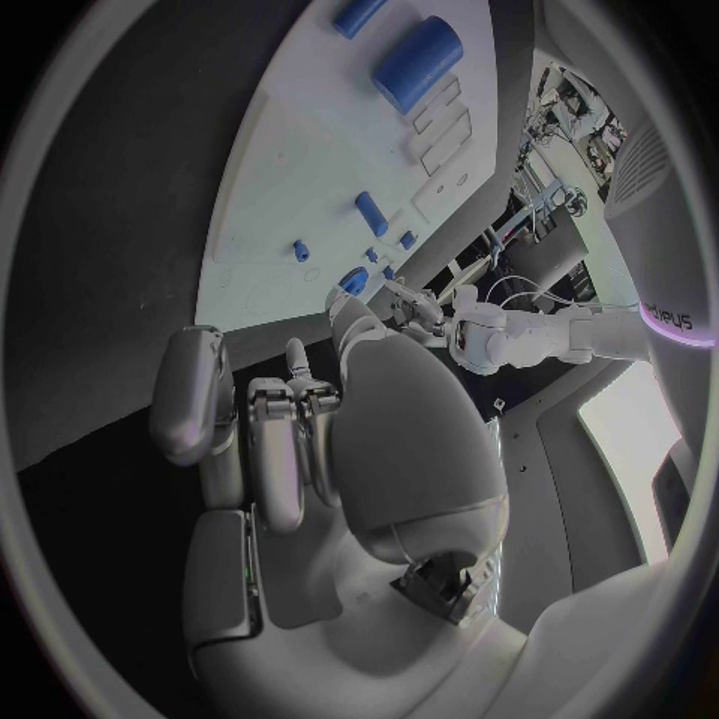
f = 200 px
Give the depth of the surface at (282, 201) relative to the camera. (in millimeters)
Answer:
about 127 mm
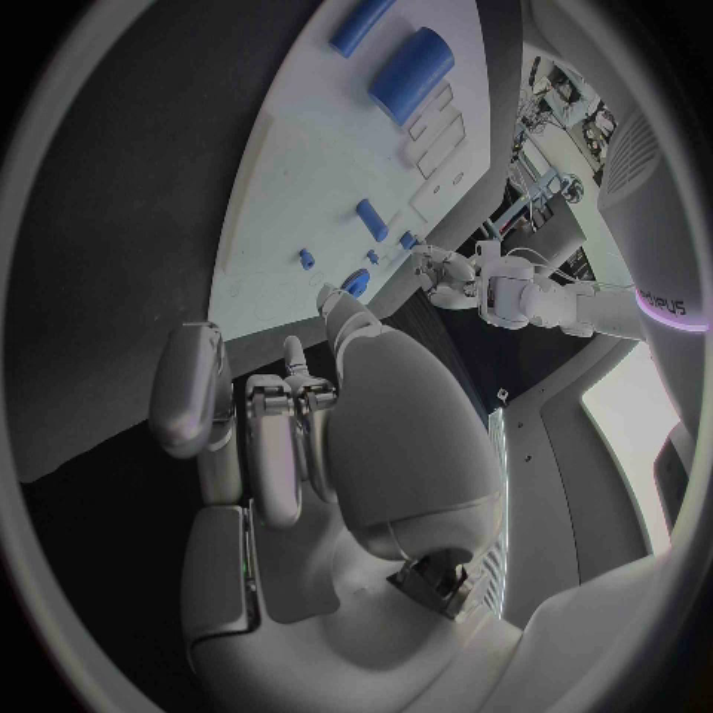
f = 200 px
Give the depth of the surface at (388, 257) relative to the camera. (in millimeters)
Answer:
about 361 mm
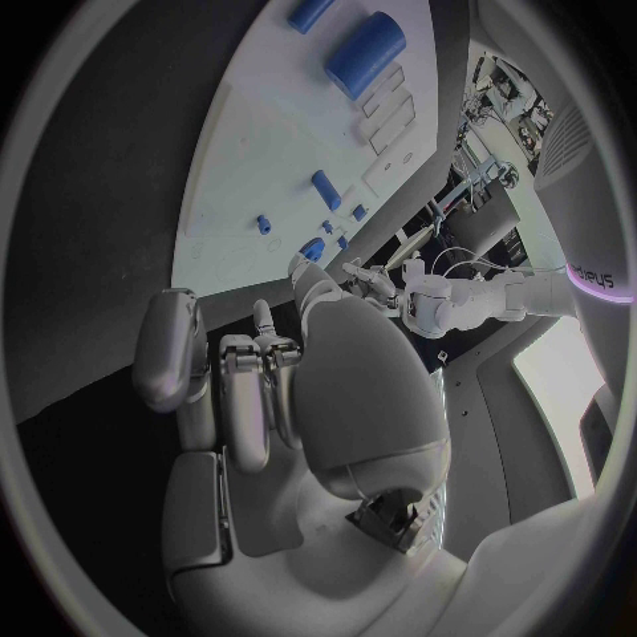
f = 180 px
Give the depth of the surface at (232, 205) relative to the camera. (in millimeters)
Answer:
about 137 mm
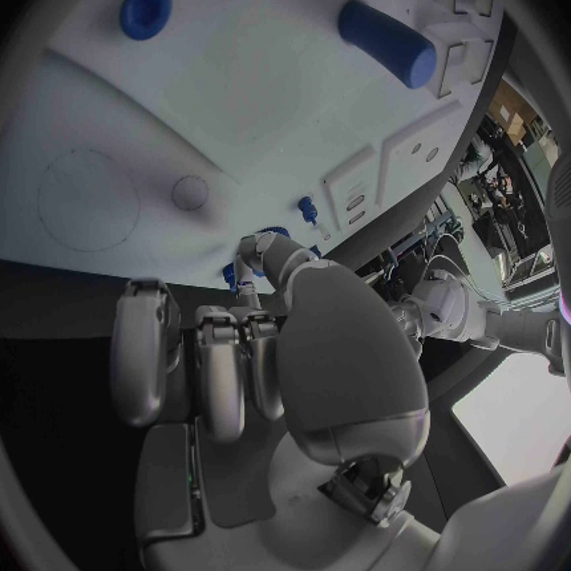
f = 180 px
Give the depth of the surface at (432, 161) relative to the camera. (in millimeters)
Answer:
about 172 mm
